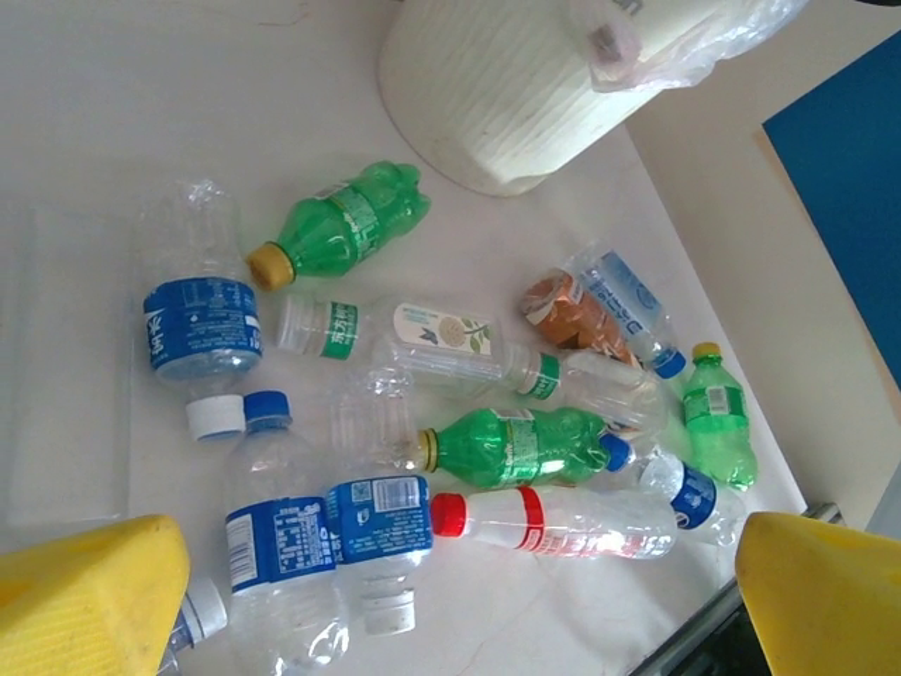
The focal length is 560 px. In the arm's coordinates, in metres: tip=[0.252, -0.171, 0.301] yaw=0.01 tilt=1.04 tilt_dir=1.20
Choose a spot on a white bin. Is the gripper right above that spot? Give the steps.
White bin: at (493, 99)
Where the gripper would land: (202, 596)
Error right in the picture ≈ 0.141 m
Error up in the picture ≈ 0.370 m
Picture right, in the arm's axes = (cos(yaw), sin(yaw)) = (cos(0.01), sin(0.01)) = (1.000, 0.010)
Picture up, in the arm's axes = (-sin(yaw), cos(yaw)) = (-0.010, 1.000)
Move = error right * picture right + error up * picture up = 0.141 * (1.000, 0.010) + 0.370 * (-0.010, 1.000) = (0.137, 0.371) m
Goal = tip + move = (0.252, -0.171) + (0.137, 0.371) = (0.389, 0.200) m
Length of the move = sqrt(0.137^2 + 0.371^2) = 0.395 m
Lined up (within 0.02 m)? 0.395 >= 0.02, so no
